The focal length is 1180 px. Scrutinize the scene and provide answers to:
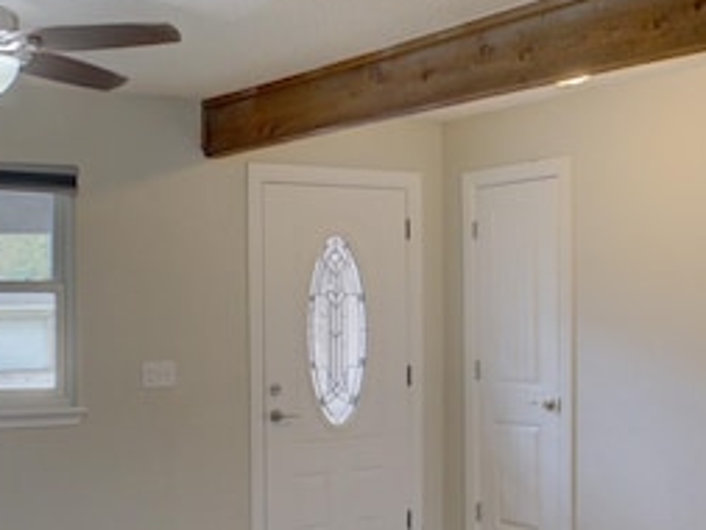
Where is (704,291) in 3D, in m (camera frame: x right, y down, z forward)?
(1.52, 0.12, 5.36)

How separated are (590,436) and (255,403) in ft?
5.38

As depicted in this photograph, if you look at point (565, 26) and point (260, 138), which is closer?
point (565, 26)

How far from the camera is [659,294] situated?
5.53 meters

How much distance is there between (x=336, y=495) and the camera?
620 cm

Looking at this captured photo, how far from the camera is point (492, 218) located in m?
6.38

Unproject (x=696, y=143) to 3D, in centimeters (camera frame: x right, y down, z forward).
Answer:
(149, -52, 540)

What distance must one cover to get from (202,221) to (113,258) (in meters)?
0.52

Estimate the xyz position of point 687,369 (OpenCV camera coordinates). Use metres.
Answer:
(1.47, 0.47, 5.40)

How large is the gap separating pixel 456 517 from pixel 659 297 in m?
1.80

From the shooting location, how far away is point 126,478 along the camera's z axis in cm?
552

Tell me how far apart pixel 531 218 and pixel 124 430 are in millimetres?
2326

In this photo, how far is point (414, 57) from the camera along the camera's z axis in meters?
4.68

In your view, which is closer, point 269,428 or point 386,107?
point 386,107

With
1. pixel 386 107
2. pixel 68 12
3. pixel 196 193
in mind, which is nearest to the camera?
pixel 68 12

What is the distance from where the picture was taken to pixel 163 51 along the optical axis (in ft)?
15.2

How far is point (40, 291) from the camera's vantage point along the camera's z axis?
540cm

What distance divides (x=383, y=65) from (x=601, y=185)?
150cm

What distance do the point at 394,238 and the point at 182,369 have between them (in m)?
1.46

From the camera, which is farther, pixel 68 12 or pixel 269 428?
pixel 269 428

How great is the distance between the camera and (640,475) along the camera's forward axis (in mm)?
5558

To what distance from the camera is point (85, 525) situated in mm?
5377

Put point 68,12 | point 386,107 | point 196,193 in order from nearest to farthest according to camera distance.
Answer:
point 68,12
point 386,107
point 196,193
